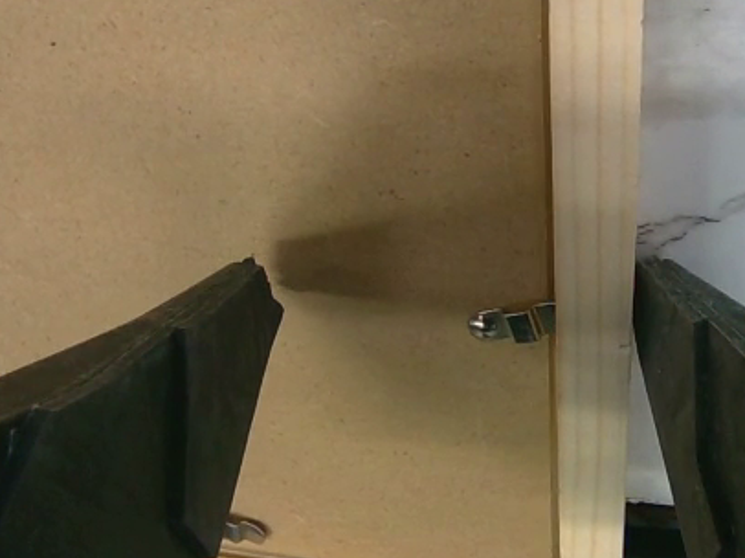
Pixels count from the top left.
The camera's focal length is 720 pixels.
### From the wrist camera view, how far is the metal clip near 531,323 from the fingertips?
roughly 0.8 in

